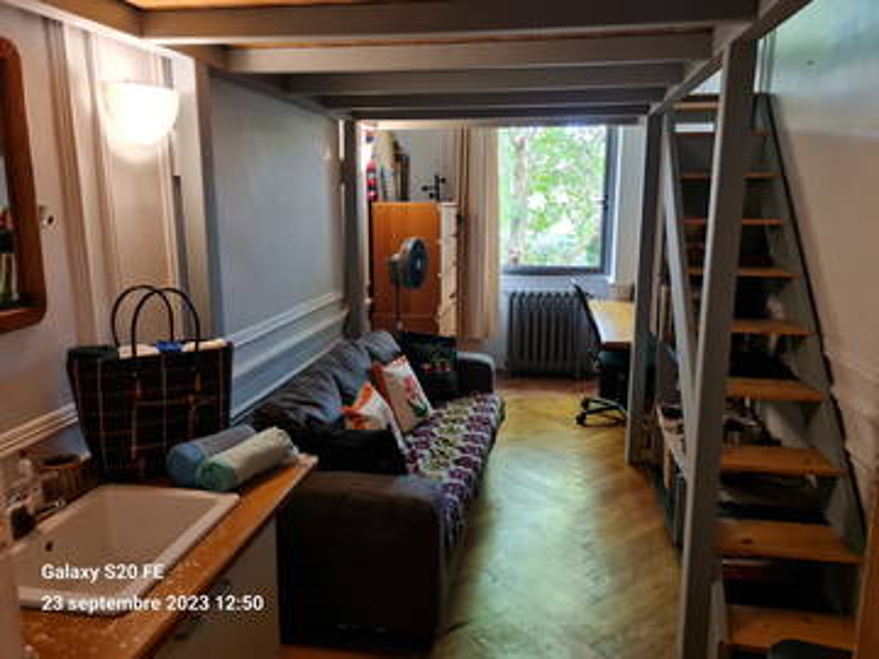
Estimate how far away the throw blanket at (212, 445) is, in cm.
175.2
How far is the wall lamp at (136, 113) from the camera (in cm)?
198.6
